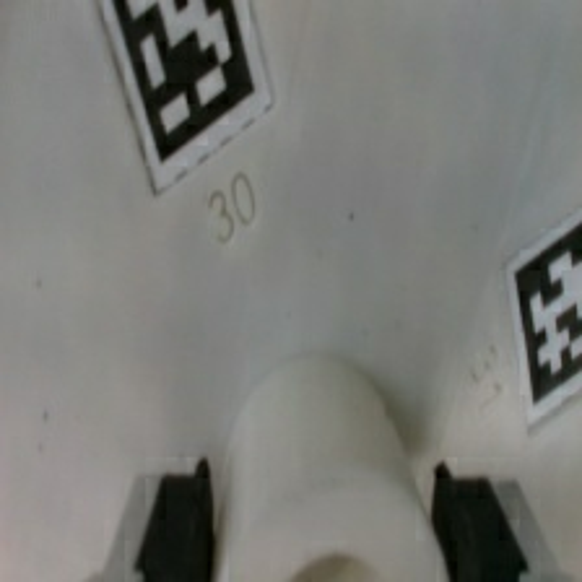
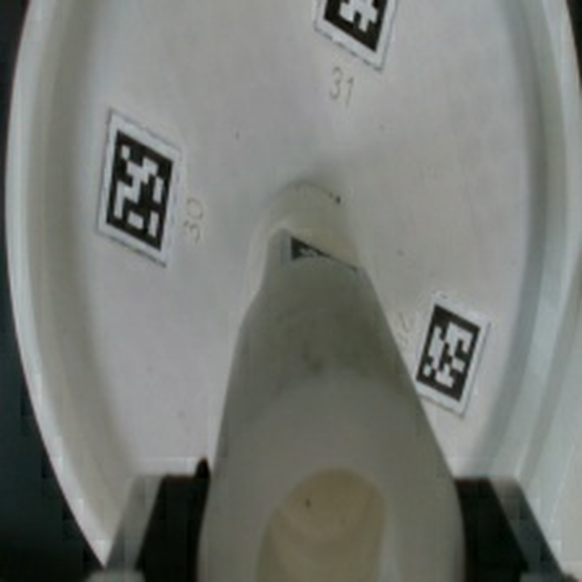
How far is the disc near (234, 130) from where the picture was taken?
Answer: 146 millimetres
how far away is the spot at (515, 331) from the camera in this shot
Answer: 164 millimetres
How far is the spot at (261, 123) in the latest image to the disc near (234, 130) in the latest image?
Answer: 9 millimetres
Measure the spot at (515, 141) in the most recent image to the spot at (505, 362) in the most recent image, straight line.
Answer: 50 millimetres
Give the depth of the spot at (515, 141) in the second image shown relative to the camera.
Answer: 151 millimetres
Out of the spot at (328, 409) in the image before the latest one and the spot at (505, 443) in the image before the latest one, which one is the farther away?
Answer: the spot at (505, 443) in the image before the latest one
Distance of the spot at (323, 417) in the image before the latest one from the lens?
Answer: 69 millimetres
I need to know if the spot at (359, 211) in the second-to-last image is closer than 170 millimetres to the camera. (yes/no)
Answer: yes
